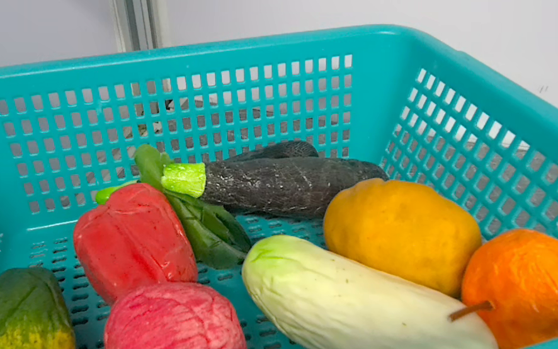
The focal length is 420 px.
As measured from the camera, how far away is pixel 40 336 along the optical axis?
0.184 m

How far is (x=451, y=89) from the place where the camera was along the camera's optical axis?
29.2cm

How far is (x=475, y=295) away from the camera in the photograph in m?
0.213

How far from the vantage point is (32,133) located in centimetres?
27.2

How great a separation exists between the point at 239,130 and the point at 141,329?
184mm

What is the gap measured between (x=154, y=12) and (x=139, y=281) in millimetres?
319

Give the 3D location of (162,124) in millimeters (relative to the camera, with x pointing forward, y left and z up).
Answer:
(303, 85, 33)

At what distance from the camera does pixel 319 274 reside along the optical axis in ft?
0.712

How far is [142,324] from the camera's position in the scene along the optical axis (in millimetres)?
170

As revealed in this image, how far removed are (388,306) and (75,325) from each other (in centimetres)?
17.9

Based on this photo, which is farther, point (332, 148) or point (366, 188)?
point (332, 148)

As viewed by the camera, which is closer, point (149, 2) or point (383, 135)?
point (383, 135)

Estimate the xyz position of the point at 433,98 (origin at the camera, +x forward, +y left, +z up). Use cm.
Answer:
(30.6, -10.5, 4.8)

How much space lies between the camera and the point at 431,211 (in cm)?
24.0

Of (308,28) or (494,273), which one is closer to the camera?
(494,273)

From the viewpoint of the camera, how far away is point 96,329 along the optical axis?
0.238m

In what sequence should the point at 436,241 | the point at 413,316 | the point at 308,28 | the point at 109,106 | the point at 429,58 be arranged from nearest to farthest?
the point at 413,316 < the point at 436,241 < the point at 109,106 < the point at 429,58 < the point at 308,28

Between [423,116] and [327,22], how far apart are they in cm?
16.3

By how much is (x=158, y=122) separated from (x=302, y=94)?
11.0 cm

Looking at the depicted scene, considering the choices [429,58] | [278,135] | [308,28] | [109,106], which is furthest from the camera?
[308,28]

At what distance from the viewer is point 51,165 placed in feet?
0.942

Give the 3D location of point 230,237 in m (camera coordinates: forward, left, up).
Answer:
(0.253, 0.030, -0.036)

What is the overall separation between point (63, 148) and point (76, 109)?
2.9 cm
